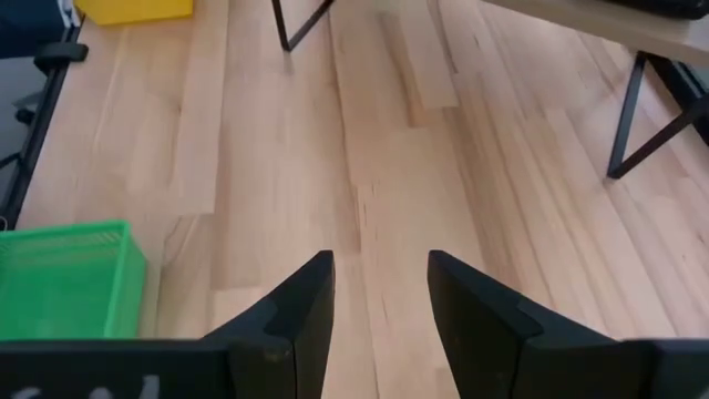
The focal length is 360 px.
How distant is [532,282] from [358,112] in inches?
9.84

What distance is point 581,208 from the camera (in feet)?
1.160

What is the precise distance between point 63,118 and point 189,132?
0.505 ft

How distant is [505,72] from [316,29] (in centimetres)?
25.0

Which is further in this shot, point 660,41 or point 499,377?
point 660,41

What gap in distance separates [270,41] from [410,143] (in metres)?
0.235

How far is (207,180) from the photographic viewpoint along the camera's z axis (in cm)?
37.0

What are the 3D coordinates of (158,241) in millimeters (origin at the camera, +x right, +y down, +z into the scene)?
(-183, 37, 340)

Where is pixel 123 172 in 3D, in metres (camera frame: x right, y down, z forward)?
(-0.240, -0.031, 0.375)

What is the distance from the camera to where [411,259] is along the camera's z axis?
13.02 inches

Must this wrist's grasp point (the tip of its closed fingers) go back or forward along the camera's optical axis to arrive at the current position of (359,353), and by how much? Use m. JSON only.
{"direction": "forward", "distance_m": 0.186}

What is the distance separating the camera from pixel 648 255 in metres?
0.331

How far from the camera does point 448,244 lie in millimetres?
337

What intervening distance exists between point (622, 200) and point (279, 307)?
40.8 cm

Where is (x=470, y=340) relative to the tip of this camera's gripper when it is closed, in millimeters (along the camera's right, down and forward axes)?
(16, 12, -30)

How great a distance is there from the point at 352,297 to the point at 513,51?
373 millimetres

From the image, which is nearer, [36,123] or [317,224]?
[317,224]

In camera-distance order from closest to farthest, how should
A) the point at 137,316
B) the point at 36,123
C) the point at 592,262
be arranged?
the point at 137,316, the point at 592,262, the point at 36,123

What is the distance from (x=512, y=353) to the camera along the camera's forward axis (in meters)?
0.063

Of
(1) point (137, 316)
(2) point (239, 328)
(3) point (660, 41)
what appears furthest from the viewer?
(1) point (137, 316)

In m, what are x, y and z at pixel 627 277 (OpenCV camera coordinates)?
(0.252, 0.069, 0.322)

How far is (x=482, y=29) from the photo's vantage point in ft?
1.554

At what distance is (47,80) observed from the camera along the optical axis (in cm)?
44.0

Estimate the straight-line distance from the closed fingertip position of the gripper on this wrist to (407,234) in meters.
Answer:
0.237

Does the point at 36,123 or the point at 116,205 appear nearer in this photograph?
the point at 116,205

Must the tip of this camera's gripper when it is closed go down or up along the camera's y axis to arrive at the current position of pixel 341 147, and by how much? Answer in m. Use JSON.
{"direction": "up", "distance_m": 0.077}

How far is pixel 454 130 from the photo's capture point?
0.398 meters
